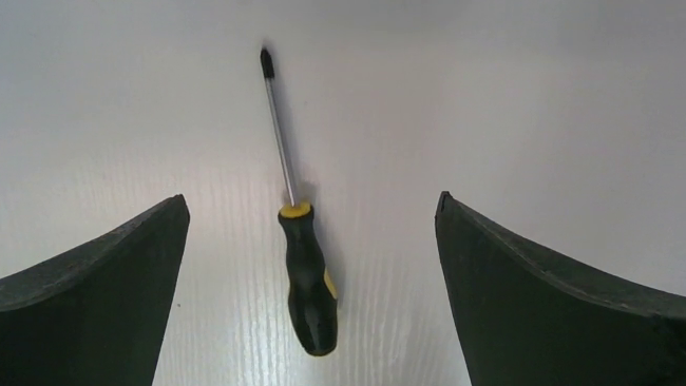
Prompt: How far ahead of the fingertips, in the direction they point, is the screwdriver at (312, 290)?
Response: Roughly 7 mm.

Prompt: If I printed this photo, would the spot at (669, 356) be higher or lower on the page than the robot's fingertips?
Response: Lower.

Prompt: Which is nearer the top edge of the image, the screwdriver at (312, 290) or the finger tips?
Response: The finger tips.

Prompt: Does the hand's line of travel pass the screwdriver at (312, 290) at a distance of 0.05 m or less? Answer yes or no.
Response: no

